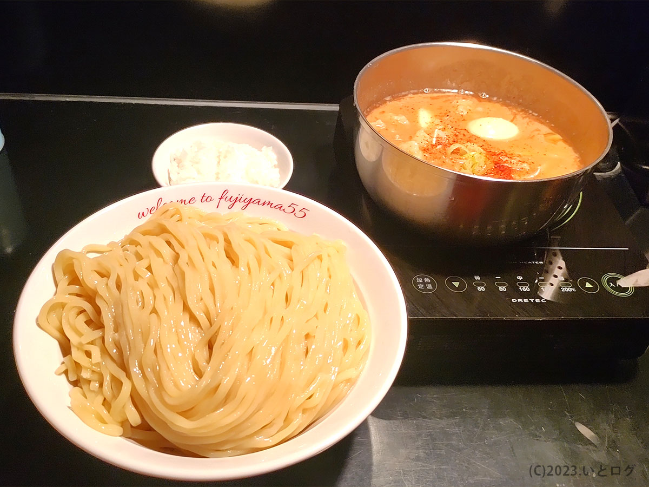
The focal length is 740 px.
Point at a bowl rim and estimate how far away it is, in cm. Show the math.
Pixel: (239, 461)
Endpoints: (15, 363), (398, 367)
Size in the image = sqrt((398 - 15)^2 + (367 - 363)^2) = 383 px
Real size: about 21.0 cm
Depth = focal length * real size / size in the image = 740 * 21.0 / 383 = 40.6 cm
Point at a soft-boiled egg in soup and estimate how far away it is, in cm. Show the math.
Pixel: (492, 127)
Endpoints: (467, 125), (518, 130)
Size in the image = sqrt((518 - 467)^2 + (130 - 125)^2) = 51 px
Real size: about 4.3 cm
Depth = focal length * real size / size in the image = 740 * 4.3 / 51 = 62.4 cm
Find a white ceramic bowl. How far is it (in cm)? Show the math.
Pixel: (225, 136)
Endpoints: (156, 149), (285, 145)
Size in the image = sqrt((285 - 156)^2 + (149 - 145)^2) = 129 px
Real size: about 11.1 cm
Depth = focal length * real size / size in the image = 740 * 11.1 / 129 = 63.7 cm
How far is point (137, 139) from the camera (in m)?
0.675
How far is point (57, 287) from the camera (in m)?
0.453
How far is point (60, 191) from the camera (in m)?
0.611
